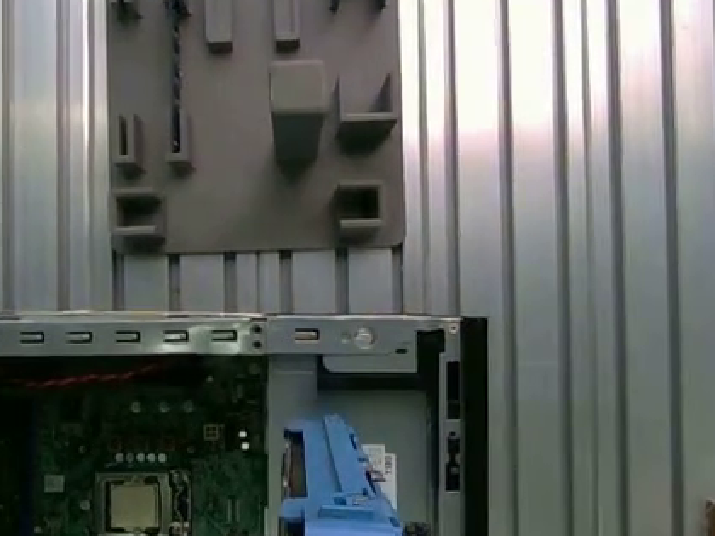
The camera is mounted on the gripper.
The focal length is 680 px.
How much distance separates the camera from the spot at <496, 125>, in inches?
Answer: 19.6
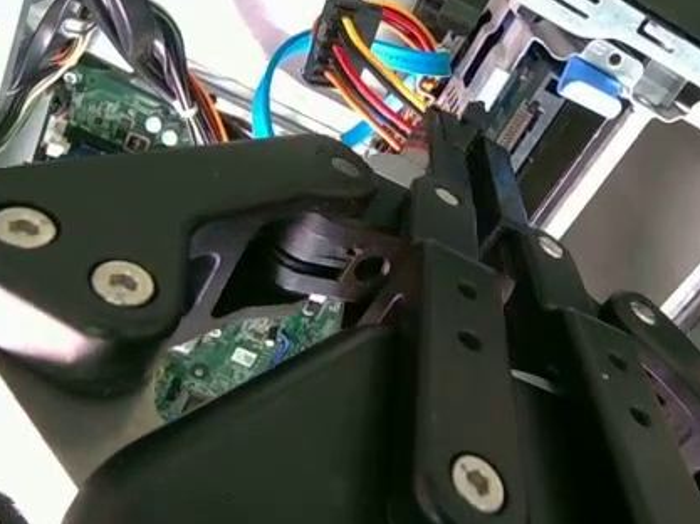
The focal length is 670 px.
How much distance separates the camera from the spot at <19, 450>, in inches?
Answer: 2.8
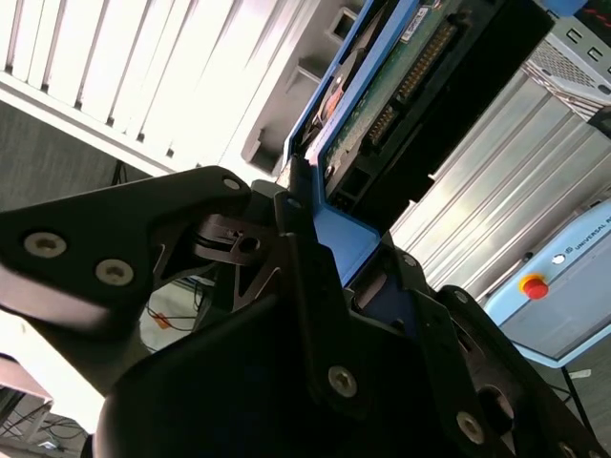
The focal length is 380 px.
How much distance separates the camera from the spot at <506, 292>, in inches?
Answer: 21.4
